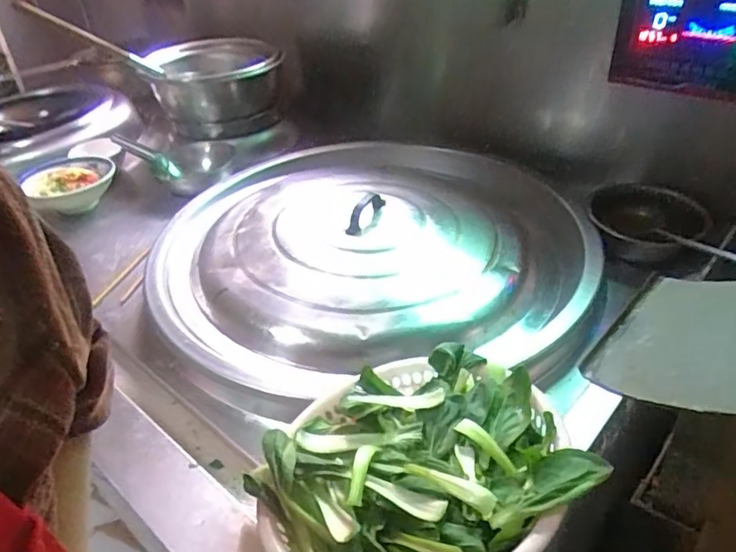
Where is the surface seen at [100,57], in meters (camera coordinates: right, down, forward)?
(-0.809, -0.661, 1.699)

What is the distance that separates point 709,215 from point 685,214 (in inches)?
1.49

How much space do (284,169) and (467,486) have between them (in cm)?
92.6

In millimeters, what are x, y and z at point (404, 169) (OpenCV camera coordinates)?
(82, -237, 1250)

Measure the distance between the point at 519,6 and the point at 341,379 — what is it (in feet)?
3.003

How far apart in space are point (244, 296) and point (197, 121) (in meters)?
0.676

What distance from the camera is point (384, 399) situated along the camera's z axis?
2.036 ft

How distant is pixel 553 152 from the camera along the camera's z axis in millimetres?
1365

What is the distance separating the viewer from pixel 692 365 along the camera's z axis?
1.567 feet

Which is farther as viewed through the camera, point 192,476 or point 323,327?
point 323,327

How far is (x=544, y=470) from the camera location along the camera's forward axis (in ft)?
1.649

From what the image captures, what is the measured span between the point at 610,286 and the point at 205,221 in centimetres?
82.9

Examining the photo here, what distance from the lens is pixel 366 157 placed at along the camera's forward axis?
1.291 m

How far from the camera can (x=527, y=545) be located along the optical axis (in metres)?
0.452

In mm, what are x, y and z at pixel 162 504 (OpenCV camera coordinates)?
(-227, 251, 617)

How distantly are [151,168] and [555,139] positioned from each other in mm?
948

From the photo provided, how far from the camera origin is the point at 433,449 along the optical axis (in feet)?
1.838

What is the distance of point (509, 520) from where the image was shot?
47.4 centimetres

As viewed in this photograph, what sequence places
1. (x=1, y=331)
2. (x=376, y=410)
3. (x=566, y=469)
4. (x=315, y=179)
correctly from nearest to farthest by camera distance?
(x=1, y=331) → (x=566, y=469) → (x=376, y=410) → (x=315, y=179)

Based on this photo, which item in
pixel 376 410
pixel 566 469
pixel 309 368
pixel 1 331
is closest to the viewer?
pixel 1 331

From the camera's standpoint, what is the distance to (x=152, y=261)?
971mm

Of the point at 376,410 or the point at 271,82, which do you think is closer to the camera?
the point at 376,410

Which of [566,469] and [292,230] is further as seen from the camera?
[292,230]
